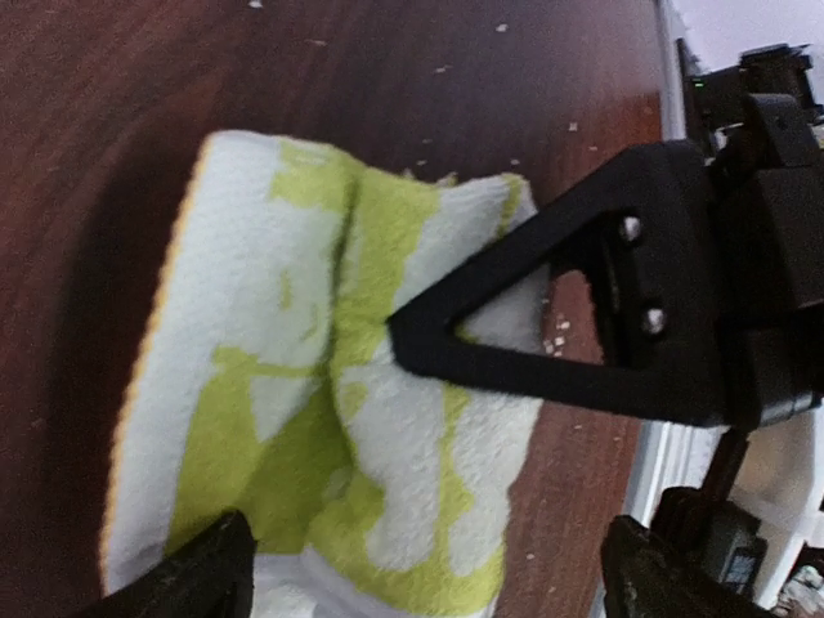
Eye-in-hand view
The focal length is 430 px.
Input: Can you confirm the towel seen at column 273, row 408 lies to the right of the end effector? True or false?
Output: False.
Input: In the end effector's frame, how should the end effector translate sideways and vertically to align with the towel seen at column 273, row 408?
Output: Left: 3.4 centimeters, up: 3.1 centimeters.
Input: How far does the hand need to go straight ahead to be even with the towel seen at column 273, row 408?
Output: 1.2 centimeters.
